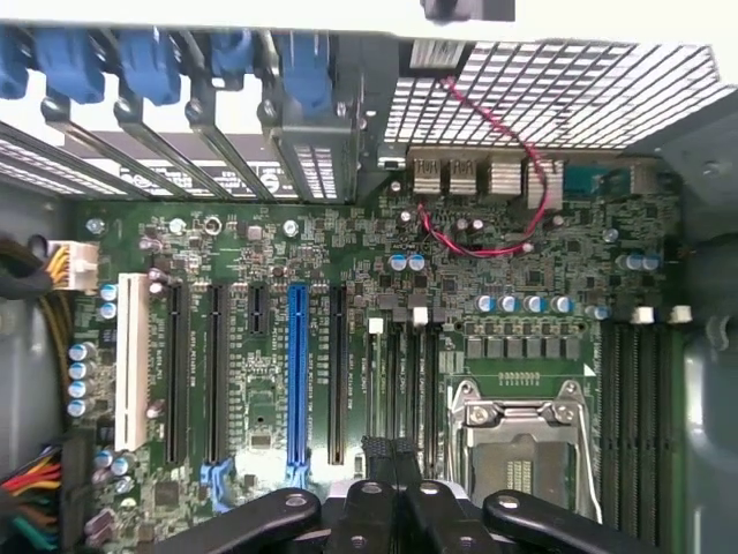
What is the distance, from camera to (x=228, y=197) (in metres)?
0.23

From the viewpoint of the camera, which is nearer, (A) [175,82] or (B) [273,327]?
(A) [175,82]

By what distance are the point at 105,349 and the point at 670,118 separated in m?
0.28

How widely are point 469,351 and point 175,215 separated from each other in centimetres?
16.9

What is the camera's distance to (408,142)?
20.5 centimetres

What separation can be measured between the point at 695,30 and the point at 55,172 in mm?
214

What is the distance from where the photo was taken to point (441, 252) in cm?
24.2

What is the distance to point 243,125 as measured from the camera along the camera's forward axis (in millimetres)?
135

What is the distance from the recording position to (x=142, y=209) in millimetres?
236

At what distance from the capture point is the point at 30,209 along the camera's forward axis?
0.21 m

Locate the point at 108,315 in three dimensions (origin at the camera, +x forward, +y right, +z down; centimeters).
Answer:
(22.5, -12.9, 1.7)

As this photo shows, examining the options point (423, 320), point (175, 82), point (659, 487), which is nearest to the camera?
point (175, 82)

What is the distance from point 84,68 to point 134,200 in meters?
0.13

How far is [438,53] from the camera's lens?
10.2 cm

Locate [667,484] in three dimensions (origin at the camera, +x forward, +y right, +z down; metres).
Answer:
(0.242, 0.161, 0.109)

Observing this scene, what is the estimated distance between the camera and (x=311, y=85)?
0.12 meters

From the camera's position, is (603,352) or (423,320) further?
(603,352)

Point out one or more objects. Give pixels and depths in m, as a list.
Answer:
- motherboard [346, 289]: 0.233 m
- processor socket [519, 444]: 0.238 m
